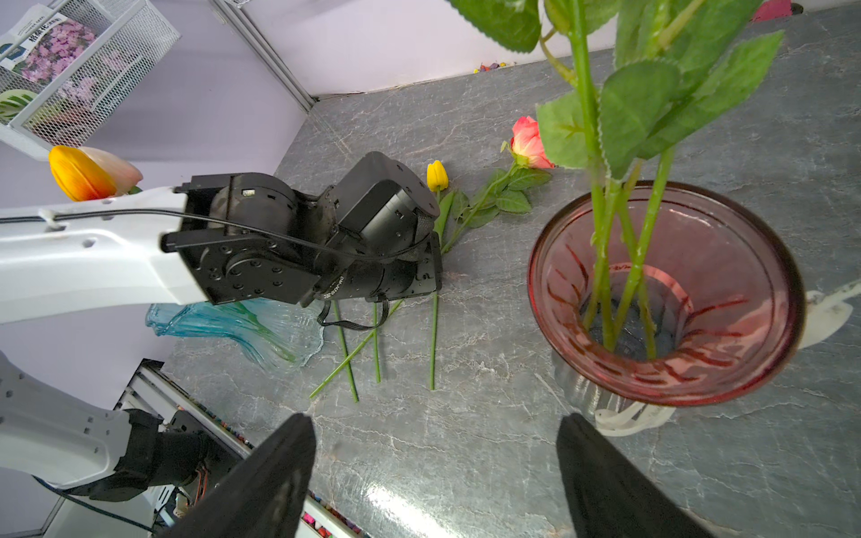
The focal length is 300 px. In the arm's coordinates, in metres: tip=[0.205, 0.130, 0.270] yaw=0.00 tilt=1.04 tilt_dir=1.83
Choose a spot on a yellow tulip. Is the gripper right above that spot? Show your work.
Yellow tulip: pixel (437, 178)
Spot straight below the gripper: (534, 444)
Error right in the image ≈ -0.092 m
Error up in the image ≈ 0.341 m
Image right, in the arm's axes = (cos(yaw), sin(yaw)) = (cos(0.00), sin(0.00)) = (1.000, 0.000)
Image up, in the arm's axes = (-sin(yaw), cos(yaw)) = (0.000, 1.000)
Move = error right * image right + error up * image up = -0.092 * (1.000, 0.000) + 0.341 * (0.000, 1.000) = (-0.092, 0.341) m
Goal = tip + move = (0.205, 0.130) + (-0.092, 0.341) = (0.113, 0.471) m
Distance to move = sqrt((-0.092)^2 + 0.341^2) = 0.353 m
Lined up (within 0.02 m)? 0.353 >= 0.02, so no
